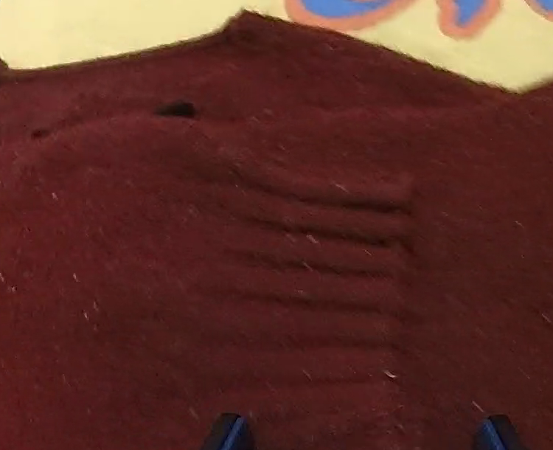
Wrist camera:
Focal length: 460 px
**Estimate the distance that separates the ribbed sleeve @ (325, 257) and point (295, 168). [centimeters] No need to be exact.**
3 centimeters

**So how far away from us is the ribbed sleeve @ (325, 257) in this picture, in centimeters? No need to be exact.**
14 centimeters

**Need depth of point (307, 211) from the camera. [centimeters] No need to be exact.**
15 centimeters

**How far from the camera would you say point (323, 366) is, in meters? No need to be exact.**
0.13 meters

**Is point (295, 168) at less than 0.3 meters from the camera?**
yes

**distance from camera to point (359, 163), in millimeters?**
152 millimeters

